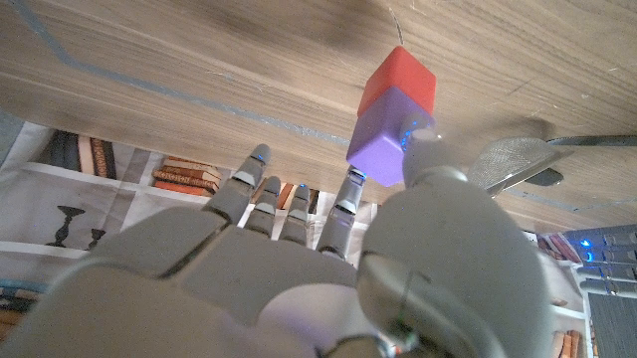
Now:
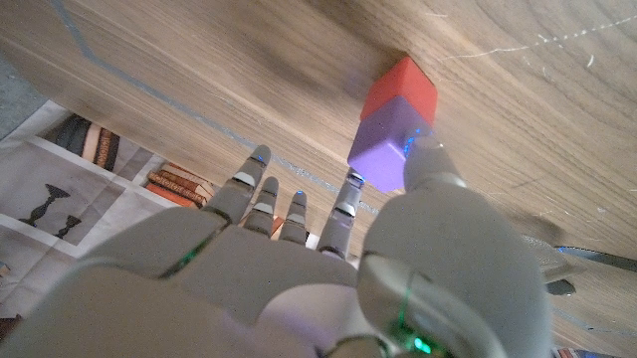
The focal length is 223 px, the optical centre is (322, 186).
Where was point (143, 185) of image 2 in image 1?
[151, 184]
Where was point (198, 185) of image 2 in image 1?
[204, 172]
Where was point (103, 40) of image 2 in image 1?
[80, 39]
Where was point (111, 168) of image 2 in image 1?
[114, 176]
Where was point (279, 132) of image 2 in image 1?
[281, 96]
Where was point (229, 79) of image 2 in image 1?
[225, 51]
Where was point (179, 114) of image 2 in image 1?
[175, 102]
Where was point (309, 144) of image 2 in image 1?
[312, 101]
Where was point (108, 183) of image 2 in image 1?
[117, 191]
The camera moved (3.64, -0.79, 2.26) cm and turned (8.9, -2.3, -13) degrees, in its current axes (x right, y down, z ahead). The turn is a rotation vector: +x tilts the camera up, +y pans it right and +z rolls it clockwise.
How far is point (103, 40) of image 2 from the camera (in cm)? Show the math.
Match in image 1: (80, 39)
Lens distortion: small, but non-square pixels can throw off triangulation
Depth by eye ≈ 27.3 cm
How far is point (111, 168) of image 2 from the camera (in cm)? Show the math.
Match in image 1: (114, 176)
Lens distortion: small
Corrected for the turn = (114, 176) rotated by (-8.9, 2.3, 13) degrees = (135, 167)
Disparity in x = 135 - 111 = 24 px
Pixels from centre = 135 - 322 = -187 px
Depth = (focal length * move right - pixels from centre * move ahead) / disparity = (223 * 3.64 - (-187) * 2.26) / 24 = (811.72 - (-422.62)) / 24 = 1234.34 / 24 = 51.4 cm
